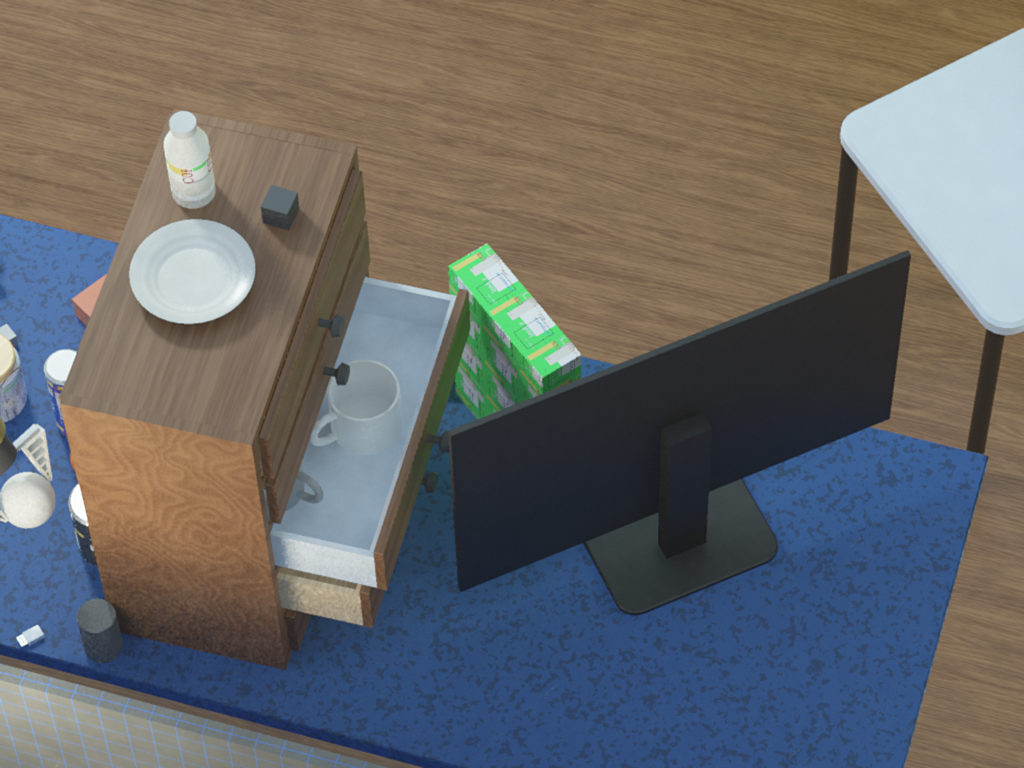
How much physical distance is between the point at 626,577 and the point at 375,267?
1.395 meters

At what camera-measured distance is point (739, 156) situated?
5.869 meters

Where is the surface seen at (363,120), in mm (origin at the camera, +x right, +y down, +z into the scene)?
(-243, -431, 5922)

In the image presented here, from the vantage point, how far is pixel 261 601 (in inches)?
169.27

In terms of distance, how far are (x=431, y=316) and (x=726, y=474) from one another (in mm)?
412

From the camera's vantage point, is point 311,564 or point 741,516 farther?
point 741,516

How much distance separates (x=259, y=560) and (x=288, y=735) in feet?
3.777

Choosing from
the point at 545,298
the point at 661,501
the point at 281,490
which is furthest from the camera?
the point at 545,298

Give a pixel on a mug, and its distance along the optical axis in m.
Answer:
(363,410), 4.369 m

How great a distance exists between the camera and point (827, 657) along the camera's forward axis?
174.48 inches

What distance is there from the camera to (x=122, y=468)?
4.113 m

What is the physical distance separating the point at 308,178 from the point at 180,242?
0.171 m

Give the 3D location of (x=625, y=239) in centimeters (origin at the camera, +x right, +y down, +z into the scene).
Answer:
(18.1, -23.1, 578.5)

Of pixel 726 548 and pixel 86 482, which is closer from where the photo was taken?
pixel 86 482

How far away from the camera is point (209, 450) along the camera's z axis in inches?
158.48

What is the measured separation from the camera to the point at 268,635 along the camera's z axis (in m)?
4.370

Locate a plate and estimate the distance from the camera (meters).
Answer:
(192, 271), 4.113 meters

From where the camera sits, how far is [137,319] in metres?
4.084

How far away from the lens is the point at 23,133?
5.921 metres
